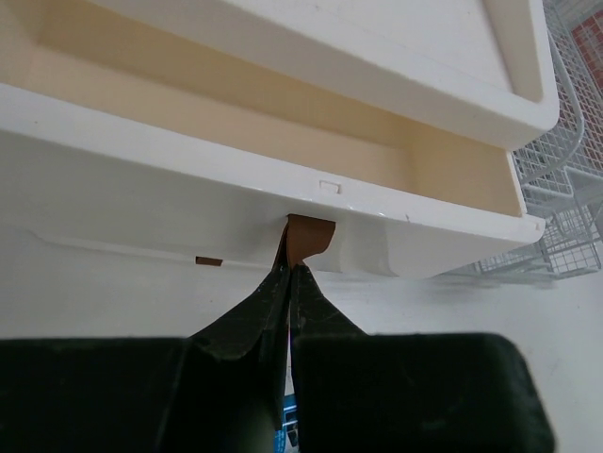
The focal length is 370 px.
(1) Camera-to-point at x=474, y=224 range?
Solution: ~6.1 inches.
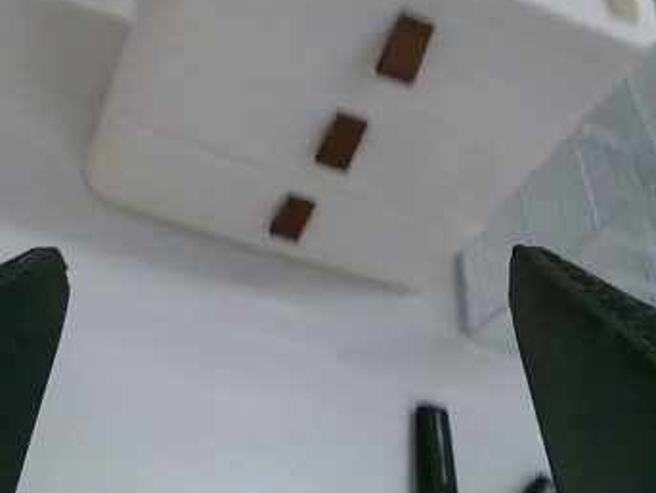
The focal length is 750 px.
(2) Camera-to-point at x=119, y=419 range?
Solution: ~16.7 inches.
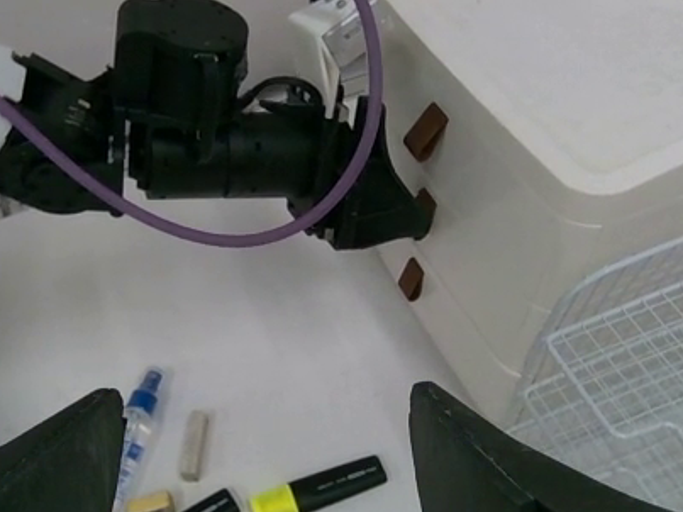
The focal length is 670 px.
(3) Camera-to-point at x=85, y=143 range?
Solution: ~15.2 inches.
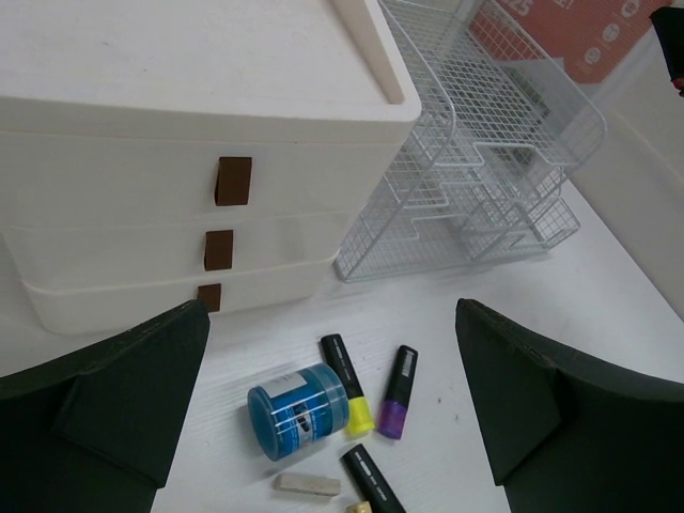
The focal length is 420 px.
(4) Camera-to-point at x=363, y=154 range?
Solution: ~11.9 inches.
